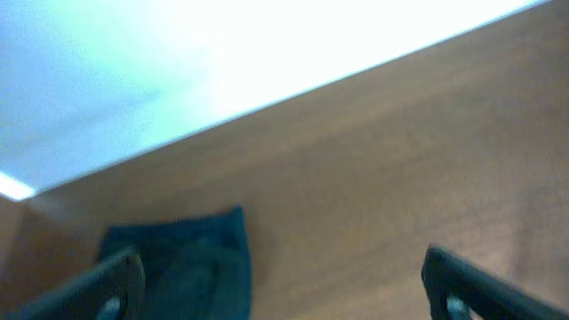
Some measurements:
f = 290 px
1. Compute the lateral displacement of the dark blue garment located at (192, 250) from the center of the fingertips. Answer in millimeters.
133 left
2. How far does the hand need to go straight ahead to be even with the dark blue garment, in millimeters? Just the number.
242
